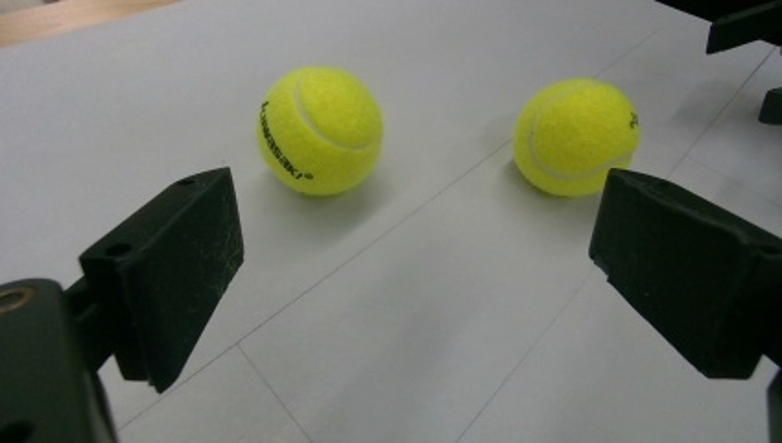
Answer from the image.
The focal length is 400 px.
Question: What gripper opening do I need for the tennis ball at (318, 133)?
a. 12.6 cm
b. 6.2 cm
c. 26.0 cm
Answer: b.

